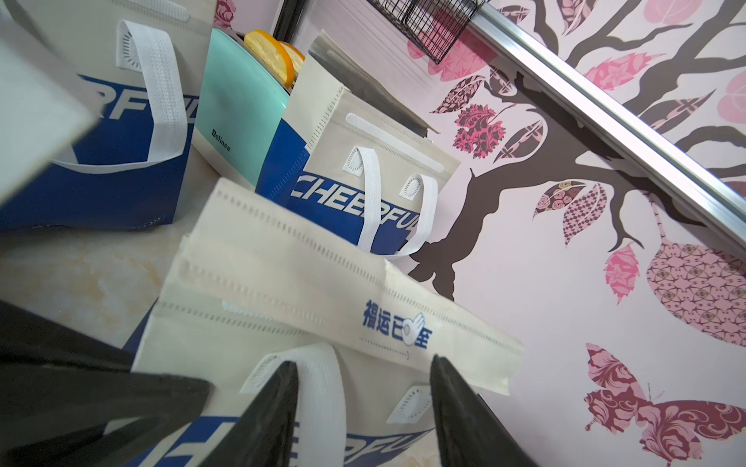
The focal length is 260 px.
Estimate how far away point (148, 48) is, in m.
0.199
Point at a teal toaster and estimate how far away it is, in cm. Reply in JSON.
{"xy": [242, 96], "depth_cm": 39.7}
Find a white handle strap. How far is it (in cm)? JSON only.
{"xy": [156, 55], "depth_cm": 20.3}
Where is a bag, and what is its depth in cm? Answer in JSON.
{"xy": [110, 183], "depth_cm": 26.8}
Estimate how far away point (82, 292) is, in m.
0.271
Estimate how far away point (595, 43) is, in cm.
34.5
